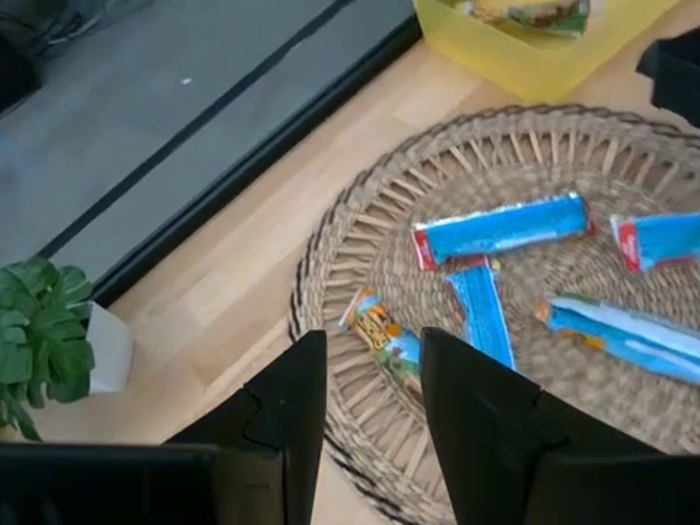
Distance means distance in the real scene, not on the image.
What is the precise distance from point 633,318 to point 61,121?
250.7cm

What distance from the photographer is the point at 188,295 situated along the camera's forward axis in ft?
1.451

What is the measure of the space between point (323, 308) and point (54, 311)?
0.205 m

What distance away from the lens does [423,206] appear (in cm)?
42.9

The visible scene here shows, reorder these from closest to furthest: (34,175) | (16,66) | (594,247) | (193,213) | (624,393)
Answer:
1. (624,393)
2. (594,247)
3. (193,213)
4. (34,175)
5. (16,66)

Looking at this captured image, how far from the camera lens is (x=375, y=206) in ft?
1.451

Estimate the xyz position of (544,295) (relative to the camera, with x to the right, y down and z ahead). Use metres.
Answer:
(0.146, 0.025, 0.367)

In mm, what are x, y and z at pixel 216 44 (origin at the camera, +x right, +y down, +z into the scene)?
(-629, -1025, 2177)

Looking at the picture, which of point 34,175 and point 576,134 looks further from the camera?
point 34,175

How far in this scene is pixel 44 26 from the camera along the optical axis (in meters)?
2.530

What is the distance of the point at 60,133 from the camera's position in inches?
82.90

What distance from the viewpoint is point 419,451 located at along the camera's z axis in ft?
1.100

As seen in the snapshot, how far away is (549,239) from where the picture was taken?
1.224 feet

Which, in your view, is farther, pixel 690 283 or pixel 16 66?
pixel 16 66

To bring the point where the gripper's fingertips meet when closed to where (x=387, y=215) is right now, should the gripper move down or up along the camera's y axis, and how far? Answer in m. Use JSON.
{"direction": "up", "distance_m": 0.063}

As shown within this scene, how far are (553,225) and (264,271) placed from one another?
0.246 m

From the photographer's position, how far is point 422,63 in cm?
52.6

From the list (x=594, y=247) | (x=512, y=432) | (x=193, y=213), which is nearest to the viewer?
(x=512, y=432)

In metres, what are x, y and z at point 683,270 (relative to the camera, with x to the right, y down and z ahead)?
(0.239, 0.006, 0.355)

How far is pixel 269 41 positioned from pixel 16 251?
139.3 centimetres

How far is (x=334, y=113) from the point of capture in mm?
518

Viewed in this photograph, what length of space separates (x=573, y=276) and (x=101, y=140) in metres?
2.146

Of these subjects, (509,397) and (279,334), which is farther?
(279,334)

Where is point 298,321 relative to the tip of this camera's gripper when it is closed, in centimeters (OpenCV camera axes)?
(-4.7, 3.0, 29.2)

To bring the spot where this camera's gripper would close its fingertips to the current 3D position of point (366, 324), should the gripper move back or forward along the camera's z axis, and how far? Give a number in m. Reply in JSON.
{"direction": "forward", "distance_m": 0.247}

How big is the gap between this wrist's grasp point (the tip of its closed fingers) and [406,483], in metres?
0.256

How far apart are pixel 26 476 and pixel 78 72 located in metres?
2.854
